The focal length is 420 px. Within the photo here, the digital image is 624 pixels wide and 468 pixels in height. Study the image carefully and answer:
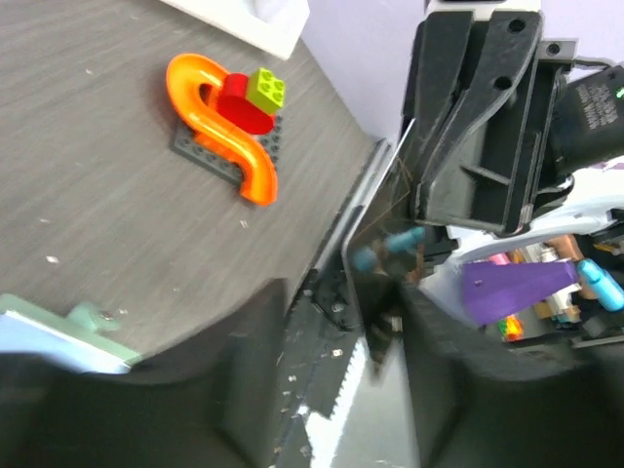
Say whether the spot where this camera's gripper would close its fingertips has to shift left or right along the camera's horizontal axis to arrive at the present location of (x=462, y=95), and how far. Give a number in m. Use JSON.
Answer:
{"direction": "right", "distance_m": 0.053}

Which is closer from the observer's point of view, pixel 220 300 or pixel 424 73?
pixel 424 73

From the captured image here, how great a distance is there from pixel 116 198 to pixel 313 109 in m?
0.353

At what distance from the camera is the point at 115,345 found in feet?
1.063

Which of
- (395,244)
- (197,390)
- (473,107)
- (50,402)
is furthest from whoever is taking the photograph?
(473,107)

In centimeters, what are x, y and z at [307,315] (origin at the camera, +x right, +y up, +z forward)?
(-0.4, -9.4, 48.7)

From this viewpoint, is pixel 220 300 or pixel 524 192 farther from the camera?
pixel 220 300

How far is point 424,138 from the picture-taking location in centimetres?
15.4

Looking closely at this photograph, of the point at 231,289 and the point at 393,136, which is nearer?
the point at 231,289

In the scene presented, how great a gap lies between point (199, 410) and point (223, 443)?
1.6cm

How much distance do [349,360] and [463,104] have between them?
1.336 feet

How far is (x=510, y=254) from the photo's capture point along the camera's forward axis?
81.4 cm

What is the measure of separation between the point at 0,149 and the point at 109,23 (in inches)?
6.87

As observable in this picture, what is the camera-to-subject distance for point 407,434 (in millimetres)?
553

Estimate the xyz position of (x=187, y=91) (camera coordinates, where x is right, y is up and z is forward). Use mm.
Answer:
(-120, 140, 423)

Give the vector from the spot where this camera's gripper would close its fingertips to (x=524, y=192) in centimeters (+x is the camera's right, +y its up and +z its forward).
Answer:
(8.8, 3.8, 3.7)

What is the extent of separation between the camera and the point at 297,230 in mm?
523

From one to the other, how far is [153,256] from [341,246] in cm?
26.7

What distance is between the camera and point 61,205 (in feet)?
1.092

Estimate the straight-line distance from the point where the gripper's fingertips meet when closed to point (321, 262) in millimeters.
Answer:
389

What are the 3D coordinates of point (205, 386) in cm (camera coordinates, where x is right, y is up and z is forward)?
(-1.6, -2.3, 6.4)

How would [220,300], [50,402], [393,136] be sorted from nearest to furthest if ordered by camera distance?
1. [50,402]
2. [220,300]
3. [393,136]

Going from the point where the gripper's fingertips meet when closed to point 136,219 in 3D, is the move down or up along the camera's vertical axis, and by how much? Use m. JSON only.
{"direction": "up", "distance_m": 0.031}

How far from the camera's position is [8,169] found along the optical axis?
12.36 inches

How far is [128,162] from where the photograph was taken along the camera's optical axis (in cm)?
38.4

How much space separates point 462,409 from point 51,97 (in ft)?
1.290

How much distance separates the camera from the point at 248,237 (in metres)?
0.461
